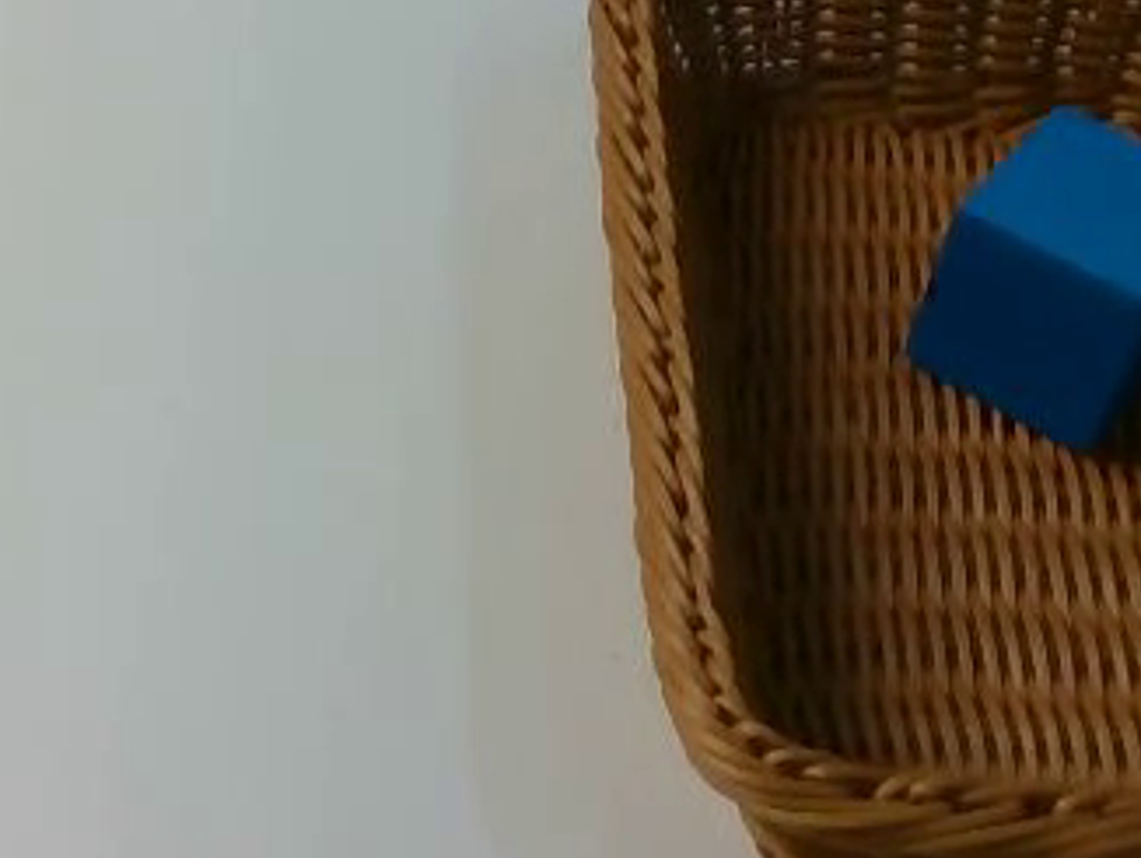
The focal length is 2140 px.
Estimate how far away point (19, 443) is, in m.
0.526
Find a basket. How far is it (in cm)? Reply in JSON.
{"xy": [656, 407], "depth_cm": 45.2}
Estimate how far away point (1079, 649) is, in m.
0.482
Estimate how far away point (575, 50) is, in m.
0.636
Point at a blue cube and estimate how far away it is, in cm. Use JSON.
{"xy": [1076, 278], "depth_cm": 48.7}
